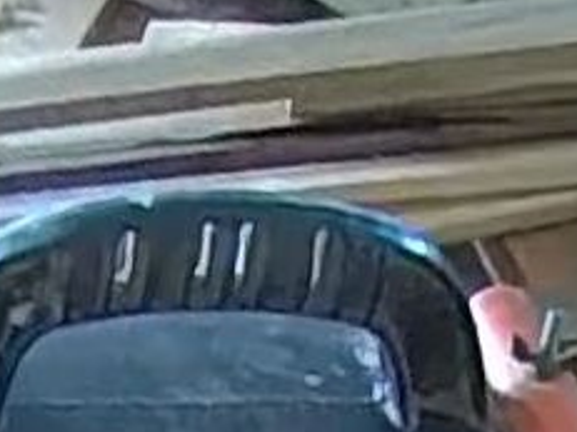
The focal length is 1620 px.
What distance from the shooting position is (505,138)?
58.9 centimetres

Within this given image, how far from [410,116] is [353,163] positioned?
3.3 cm

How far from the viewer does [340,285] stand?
16.01 inches

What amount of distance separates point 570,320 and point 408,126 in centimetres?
11.7

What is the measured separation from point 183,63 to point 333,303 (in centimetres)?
19.0

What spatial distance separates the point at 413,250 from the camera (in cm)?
40.4

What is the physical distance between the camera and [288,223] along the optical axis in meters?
0.39

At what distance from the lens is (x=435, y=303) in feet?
1.39

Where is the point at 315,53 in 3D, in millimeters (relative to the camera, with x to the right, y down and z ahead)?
(10, -60, 609)

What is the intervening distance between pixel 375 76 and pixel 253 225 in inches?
7.46

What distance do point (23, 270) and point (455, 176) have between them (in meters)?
0.21

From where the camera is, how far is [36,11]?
269.8cm

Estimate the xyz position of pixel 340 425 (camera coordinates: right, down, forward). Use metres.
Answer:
(0.014, 0.055, 0.427)

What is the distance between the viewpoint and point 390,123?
589 mm

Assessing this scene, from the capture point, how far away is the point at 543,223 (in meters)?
0.57

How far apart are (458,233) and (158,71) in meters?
0.12

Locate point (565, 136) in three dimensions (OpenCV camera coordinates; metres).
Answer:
(0.101, -0.029, 0.595)

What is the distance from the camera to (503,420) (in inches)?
17.13
